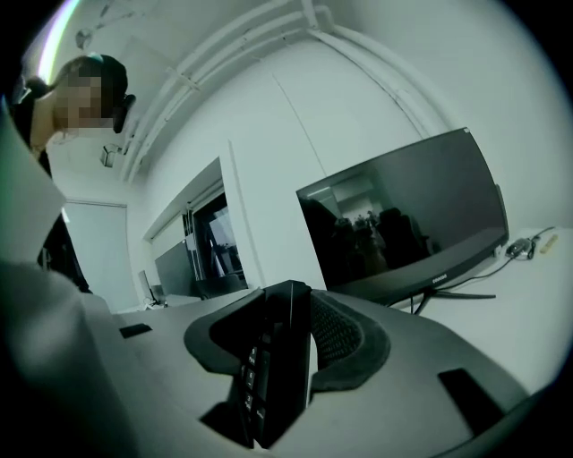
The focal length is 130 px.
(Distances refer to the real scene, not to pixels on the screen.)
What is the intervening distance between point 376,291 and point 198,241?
148.8cm

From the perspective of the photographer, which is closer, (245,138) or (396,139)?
(396,139)

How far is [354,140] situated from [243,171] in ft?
2.05

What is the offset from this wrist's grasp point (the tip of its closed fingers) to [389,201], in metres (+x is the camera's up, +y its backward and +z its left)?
(0.113, -0.189, -0.265)

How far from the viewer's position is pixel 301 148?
63.5cm

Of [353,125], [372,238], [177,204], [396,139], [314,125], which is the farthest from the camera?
[177,204]

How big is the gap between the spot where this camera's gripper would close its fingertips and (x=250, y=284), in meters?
0.68

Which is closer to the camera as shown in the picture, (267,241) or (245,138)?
(267,241)

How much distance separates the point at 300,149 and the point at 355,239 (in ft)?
1.75

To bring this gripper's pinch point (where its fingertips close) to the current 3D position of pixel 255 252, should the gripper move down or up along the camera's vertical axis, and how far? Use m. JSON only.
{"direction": "down", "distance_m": 0.093}

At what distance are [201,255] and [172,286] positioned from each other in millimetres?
645

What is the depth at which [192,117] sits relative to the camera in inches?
44.94

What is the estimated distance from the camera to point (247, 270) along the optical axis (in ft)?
2.28

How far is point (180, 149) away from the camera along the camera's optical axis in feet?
3.78

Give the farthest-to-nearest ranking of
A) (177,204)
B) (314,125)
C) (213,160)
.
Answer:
1. (177,204)
2. (213,160)
3. (314,125)

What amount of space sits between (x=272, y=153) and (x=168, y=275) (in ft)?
3.15

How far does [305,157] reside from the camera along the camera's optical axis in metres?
0.62

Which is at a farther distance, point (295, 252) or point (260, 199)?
point (260, 199)

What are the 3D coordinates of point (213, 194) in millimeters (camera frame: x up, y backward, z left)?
(283, -1137, 673)

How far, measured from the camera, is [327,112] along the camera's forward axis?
587 millimetres

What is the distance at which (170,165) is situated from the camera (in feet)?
4.04

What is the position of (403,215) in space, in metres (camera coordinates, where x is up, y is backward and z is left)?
(0.026, -0.280, -0.291)

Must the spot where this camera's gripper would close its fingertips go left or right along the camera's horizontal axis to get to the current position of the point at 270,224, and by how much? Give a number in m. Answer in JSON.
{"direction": "left", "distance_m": 0.076}

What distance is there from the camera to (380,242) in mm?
304

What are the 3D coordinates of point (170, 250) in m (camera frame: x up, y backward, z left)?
(-0.140, -0.604, 0.639)

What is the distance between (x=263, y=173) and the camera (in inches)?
27.99

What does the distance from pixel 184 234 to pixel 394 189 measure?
1.68 m
